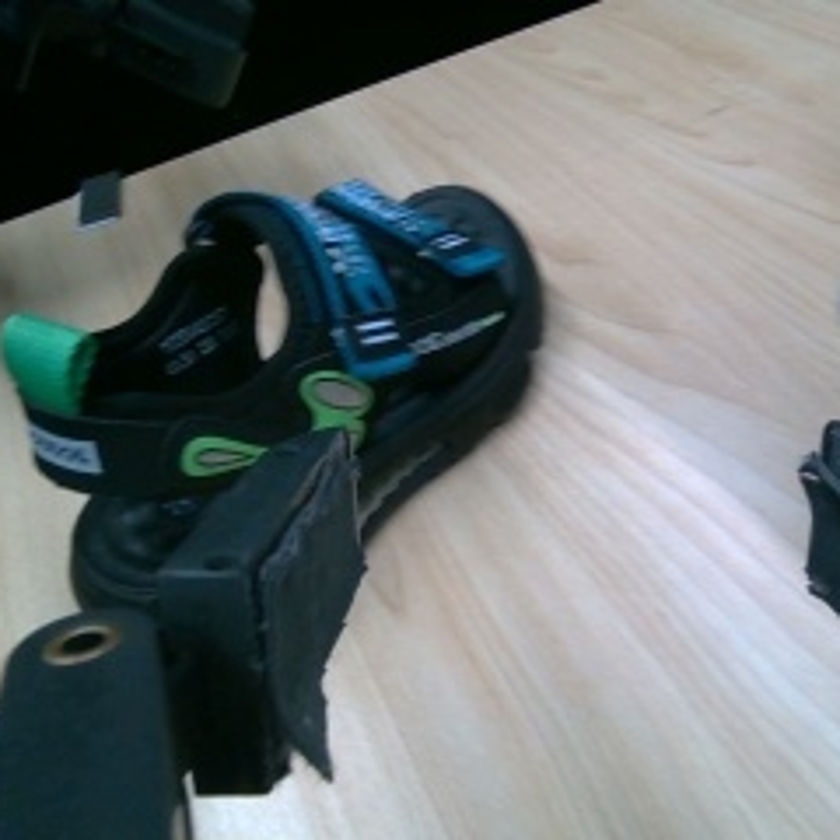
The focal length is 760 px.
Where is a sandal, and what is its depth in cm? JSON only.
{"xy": [439, 390], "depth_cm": 23.6}
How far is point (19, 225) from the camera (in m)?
0.388
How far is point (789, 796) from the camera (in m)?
0.174
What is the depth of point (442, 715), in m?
0.196
